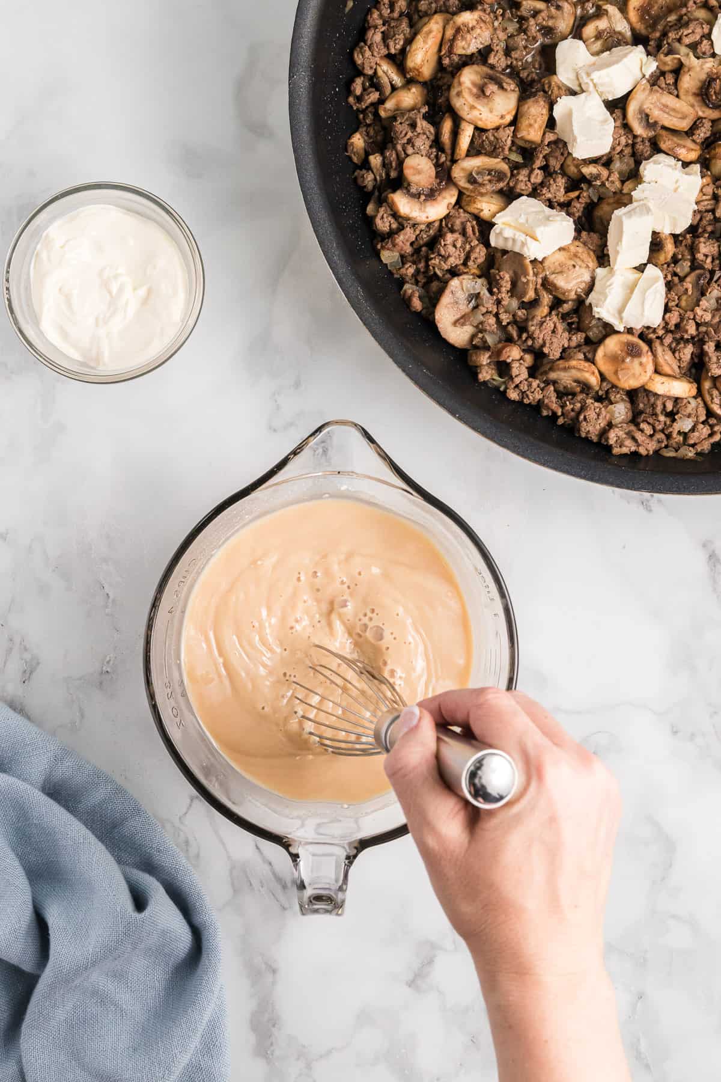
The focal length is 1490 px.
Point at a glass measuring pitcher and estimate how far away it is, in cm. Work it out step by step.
Location: (174, 711)
Edge pixels: (304, 910), (369, 434)
Size in pixels = √((369 − 304)² + (910 − 434)²) = 480 px
Actual size ≈ 20.9 cm
Distance from the camera = focal length × actual size ÷ size in pixels = 1490 × 20.9 ÷ 480 = 64.9 cm
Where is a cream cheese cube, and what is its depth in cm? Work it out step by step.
Location: (531, 228)
Edge pixels: (493, 226), (573, 231)
Size in pixels = √((573 − 493)² + (231 − 226)²) = 80 px
Actual size ≈ 3.5 cm
Distance from the camera = focal length × actual size ÷ size in pixels = 1490 × 3.5 ÷ 80 = 65.2 cm
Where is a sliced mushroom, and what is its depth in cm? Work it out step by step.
Location: (459, 311)
Edge pixels: (455, 344), (464, 274)
Size in pixels = √((464 − 455)² + (344 − 274)²) = 71 px
Actual size ≈ 3.1 cm
Distance from the camera = focal length × actual size ÷ size in pixels = 1490 × 3.1 ÷ 71 = 65.1 cm
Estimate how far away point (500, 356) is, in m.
0.654
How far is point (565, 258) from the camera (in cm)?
65.2
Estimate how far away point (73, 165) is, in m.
0.687
